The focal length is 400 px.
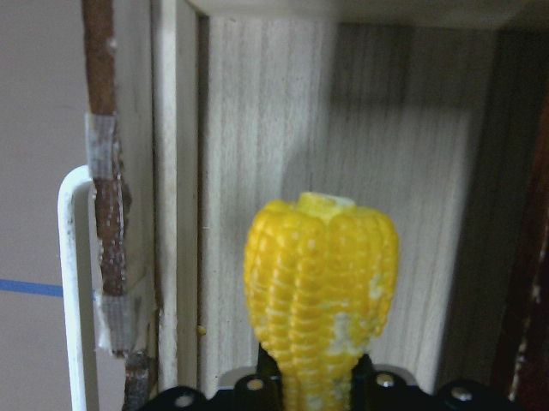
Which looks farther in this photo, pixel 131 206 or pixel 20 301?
pixel 20 301

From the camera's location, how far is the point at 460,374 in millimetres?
231

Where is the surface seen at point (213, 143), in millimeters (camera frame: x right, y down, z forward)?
(-32, -33, 203)

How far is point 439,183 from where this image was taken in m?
0.21

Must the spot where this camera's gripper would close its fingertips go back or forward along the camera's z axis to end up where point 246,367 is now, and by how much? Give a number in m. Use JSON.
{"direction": "back", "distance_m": 0.034}

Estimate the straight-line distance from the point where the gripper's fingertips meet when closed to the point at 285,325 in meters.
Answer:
0.05

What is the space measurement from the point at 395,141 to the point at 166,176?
114mm

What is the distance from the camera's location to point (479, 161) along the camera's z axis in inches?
8.02

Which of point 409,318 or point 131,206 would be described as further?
point 409,318

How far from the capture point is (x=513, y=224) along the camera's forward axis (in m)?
0.21

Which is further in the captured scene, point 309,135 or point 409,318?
point 409,318

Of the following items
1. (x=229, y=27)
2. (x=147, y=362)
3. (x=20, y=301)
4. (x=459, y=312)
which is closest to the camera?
(x=147, y=362)

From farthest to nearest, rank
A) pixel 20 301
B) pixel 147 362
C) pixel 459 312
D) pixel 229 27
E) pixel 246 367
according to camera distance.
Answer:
pixel 20 301 > pixel 459 312 > pixel 229 27 > pixel 147 362 > pixel 246 367

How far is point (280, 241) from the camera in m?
0.12

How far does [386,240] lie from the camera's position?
121 mm

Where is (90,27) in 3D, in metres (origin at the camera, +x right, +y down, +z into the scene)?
(-0.059, -0.057, 0.126)

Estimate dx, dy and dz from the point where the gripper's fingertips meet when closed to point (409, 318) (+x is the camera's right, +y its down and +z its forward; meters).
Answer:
(0.062, 0.005, 0.064)

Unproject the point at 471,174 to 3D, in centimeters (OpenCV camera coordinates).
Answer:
(10.0, -1.7, 20.5)

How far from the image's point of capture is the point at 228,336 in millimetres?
226

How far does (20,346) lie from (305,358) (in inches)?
13.31

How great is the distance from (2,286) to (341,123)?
12.56 inches

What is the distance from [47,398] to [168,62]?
1.147 feet

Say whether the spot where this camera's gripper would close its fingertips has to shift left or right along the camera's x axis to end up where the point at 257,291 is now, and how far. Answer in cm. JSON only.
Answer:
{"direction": "left", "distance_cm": 1.8}

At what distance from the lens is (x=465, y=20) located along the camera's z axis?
179 mm

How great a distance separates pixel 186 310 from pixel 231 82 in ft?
0.38

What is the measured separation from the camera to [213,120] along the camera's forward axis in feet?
0.66

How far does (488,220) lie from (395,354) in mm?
91
